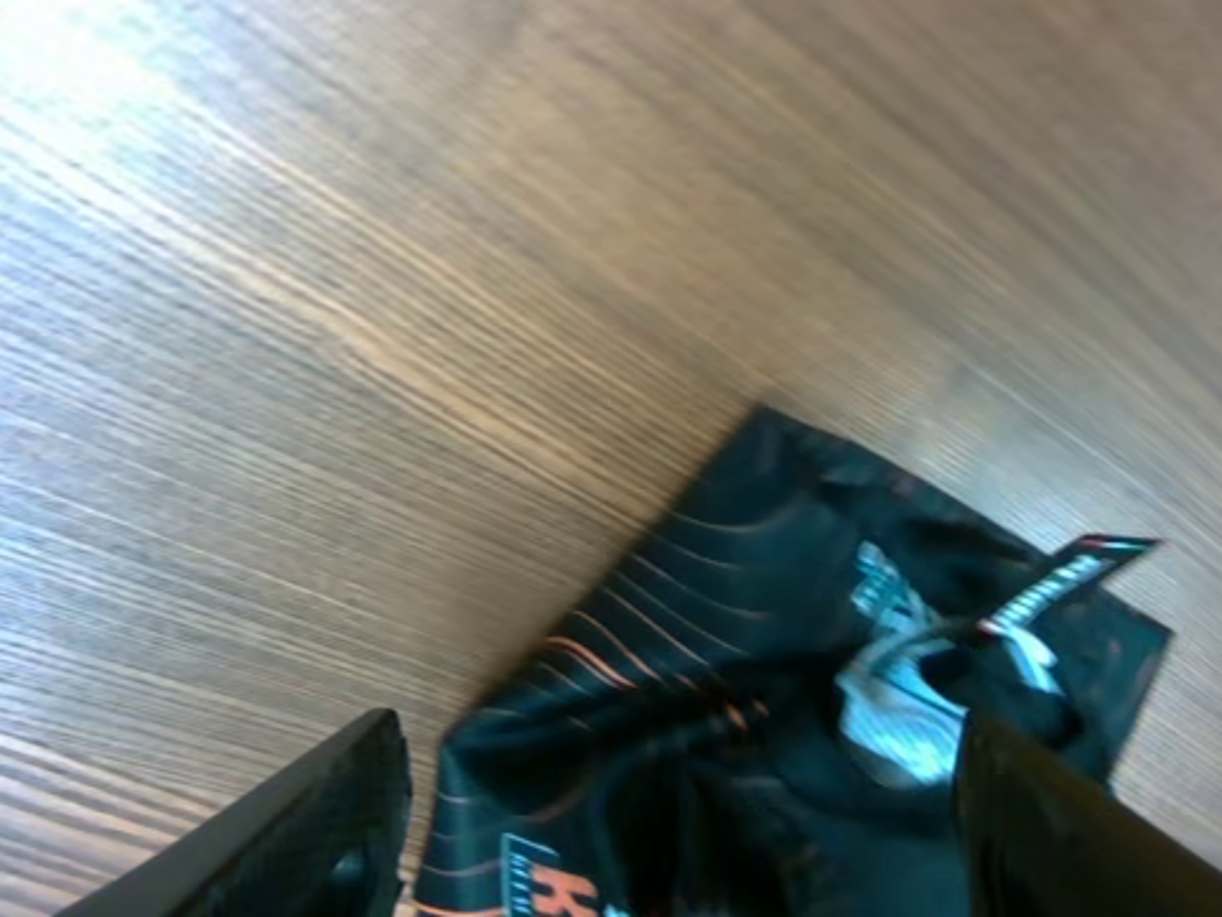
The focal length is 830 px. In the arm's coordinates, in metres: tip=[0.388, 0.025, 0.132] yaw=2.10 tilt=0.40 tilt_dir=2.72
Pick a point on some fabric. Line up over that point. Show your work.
Fabric: at (663, 790)
Spot straight below the gripper: (515, 469)
Gap right in the picture ≈ 0.041 m
Gap up in the picture ≈ -0.106 m
Picture right, in the arm's axes = (cos(yaw), sin(yaw)) = (cos(2.10), sin(2.10)) = (-0.505, 0.863)
Picture up, in the arm's axes = (-sin(yaw), cos(yaw)) = (-0.863, -0.505)
Move = gap right * picture right + gap up * picture up = 0.041 * (-0.505, 0.863) + (-0.106) * (-0.863, -0.505) = (0.071, 0.089) m
Target = tip + move = (0.388, 0.025) + (0.071, 0.089) = (0.459, 0.114) m
Length of the move = sqrt(0.071^2 + 0.089^2) = 0.114 m
Lined up already (within 0.02 m)? 0.114 >= 0.02, so no
